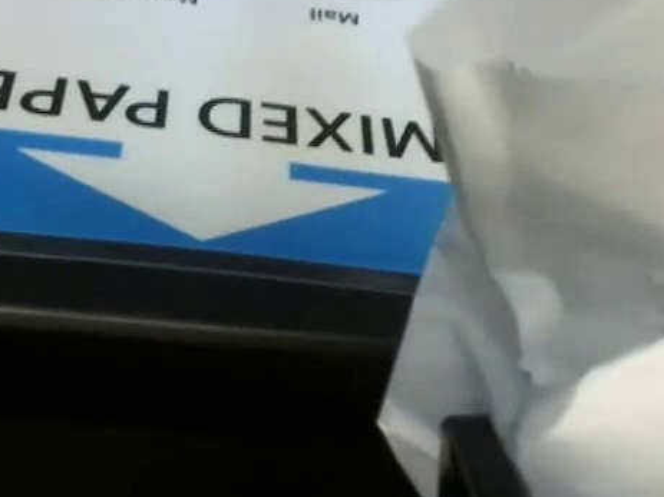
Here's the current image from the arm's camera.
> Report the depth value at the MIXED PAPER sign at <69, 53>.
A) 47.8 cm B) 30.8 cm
B
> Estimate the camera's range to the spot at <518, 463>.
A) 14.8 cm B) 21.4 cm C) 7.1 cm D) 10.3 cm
A
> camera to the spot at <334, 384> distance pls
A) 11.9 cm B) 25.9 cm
B
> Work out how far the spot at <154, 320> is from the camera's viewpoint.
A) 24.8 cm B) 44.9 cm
A
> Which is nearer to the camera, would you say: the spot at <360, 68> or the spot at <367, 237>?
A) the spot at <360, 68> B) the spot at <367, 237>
B
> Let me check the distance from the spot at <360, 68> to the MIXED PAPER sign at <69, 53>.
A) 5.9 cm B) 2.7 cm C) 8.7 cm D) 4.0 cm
C
